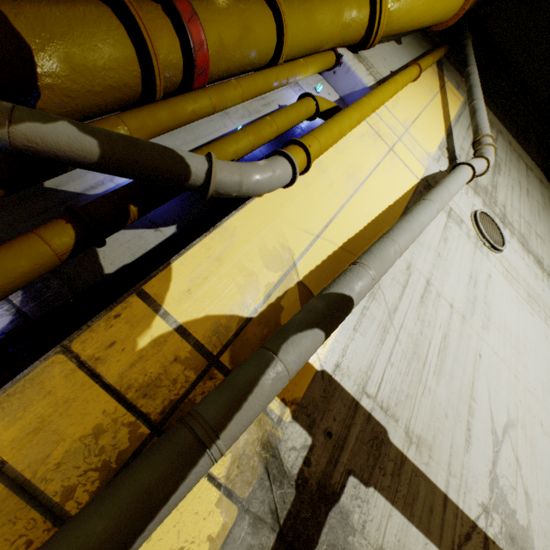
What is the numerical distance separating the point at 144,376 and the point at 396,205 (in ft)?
11.3

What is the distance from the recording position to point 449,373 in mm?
2838

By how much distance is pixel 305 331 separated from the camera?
62.3 inches

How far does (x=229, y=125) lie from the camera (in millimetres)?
3338

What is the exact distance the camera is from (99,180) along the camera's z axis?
2.32m

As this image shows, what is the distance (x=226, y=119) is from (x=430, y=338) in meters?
3.43

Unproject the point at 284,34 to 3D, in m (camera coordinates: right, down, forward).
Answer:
(0.12, -3.08, 3.53)

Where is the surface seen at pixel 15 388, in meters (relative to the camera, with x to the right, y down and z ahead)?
(-1.22, 0.54, 1.29)

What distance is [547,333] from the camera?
435 centimetres

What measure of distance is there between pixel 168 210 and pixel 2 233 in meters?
1.14

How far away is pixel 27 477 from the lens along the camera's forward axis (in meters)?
1.21

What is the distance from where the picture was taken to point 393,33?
4.66 m

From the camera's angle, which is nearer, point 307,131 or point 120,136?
point 120,136

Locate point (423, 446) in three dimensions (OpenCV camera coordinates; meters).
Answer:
(1.25, 1.44, 2.31)

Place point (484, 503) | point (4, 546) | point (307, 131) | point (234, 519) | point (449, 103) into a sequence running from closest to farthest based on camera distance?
point (4, 546), point (234, 519), point (484, 503), point (307, 131), point (449, 103)

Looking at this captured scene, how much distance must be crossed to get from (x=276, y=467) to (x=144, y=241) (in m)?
1.93

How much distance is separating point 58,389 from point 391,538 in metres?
2.30

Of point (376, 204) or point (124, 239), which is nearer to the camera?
point (124, 239)

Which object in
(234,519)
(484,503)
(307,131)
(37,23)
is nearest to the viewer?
(234,519)

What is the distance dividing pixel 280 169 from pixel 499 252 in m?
4.44

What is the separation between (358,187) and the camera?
3338 mm

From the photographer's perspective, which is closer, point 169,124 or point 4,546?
point 4,546

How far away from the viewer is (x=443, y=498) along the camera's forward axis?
7.26 feet
